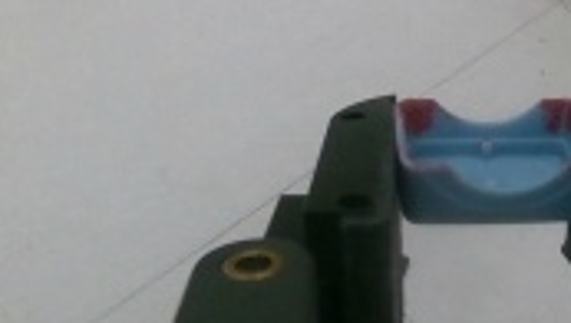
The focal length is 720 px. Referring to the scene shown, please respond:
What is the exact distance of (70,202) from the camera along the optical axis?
0.205 metres

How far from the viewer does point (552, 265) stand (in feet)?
0.535

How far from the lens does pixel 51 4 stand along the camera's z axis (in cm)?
26.6

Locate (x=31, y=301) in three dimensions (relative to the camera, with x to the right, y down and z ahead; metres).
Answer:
(-0.060, 0.034, 0.186)

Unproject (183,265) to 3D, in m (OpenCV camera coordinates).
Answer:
(-0.025, 0.026, 0.185)

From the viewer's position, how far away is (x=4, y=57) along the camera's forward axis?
251 millimetres

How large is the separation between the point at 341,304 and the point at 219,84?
151 millimetres

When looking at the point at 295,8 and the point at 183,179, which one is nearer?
the point at 183,179

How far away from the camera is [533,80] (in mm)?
203

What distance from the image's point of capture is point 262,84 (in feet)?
0.730

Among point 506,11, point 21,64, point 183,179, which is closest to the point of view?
point 183,179

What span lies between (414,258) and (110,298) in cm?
7.4

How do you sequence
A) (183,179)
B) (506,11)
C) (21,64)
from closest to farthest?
(183,179) < (506,11) < (21,64)

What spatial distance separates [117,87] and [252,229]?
0.072 meters

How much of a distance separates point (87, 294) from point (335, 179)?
0.113 meters

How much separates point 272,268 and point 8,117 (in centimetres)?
17.4

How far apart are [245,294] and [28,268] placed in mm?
134

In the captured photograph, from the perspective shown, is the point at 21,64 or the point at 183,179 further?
the point at 21,64

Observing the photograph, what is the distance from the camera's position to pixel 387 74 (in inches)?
8.51

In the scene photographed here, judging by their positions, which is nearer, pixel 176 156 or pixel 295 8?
pixel 176 156

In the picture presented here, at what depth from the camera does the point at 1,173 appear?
21.7 centimetres

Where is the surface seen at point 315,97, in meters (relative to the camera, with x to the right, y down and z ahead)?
(0.009, -0.019, 0.215)

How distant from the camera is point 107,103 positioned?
0.749ft
